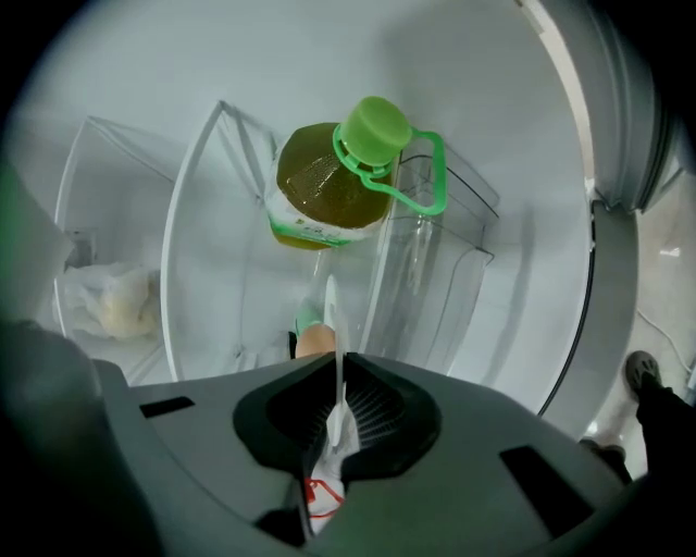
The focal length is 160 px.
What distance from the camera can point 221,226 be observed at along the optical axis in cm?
31.9

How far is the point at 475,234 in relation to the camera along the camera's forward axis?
0.539ft

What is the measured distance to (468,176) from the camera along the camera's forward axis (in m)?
0.126

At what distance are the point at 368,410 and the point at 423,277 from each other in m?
0.118

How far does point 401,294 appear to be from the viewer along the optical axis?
0.145 metres

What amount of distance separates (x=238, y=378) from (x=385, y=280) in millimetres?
125

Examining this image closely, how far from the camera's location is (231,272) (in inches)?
13.49

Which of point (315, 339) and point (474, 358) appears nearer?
point (315, 339)

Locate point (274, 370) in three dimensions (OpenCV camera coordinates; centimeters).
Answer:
(-3.5, 4.6, 7.0)

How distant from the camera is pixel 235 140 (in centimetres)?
12.9

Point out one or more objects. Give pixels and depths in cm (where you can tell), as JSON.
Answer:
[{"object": "plate", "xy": [332, 316]}, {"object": "egg", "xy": [313, 343], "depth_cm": 14.0}, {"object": "clear drawer wall", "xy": [431, 283]}]

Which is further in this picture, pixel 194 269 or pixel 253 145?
pixel 194 269

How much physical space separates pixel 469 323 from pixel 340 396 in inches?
7.44

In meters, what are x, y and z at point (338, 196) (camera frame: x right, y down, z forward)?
(-0.005, -0.051, 0.100)

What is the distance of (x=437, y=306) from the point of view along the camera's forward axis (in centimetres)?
15.7

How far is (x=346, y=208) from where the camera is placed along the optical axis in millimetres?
107

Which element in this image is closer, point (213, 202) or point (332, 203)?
point (332, 203)

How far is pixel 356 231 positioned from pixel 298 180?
56mm
